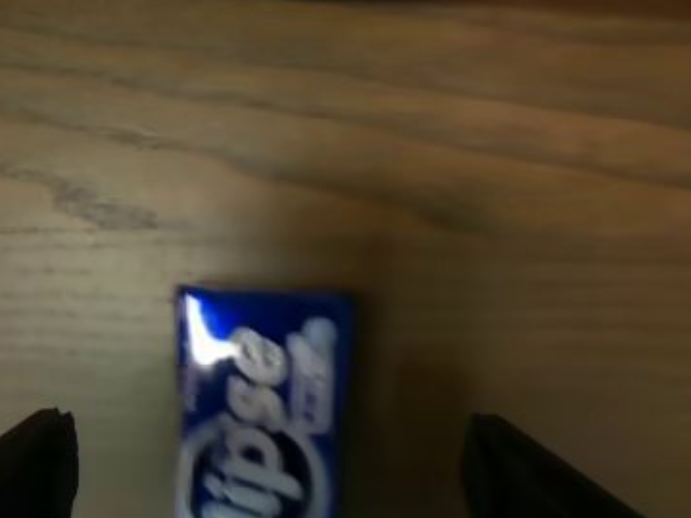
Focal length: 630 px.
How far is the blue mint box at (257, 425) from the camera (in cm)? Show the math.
Actual size ≈ 3.1 cm
Endpoints: (183, 425), (341, 427)
Size in pixels = √((341 − 183)² + (427 − 425)²) = 158 px
Depth = focal length × actual size ÷ size in pixels = 630 × 3.1 ÷ 158 = 12.4 cm
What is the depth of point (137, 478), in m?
0.146
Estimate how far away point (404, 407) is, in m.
0.147
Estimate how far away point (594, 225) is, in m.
0.149
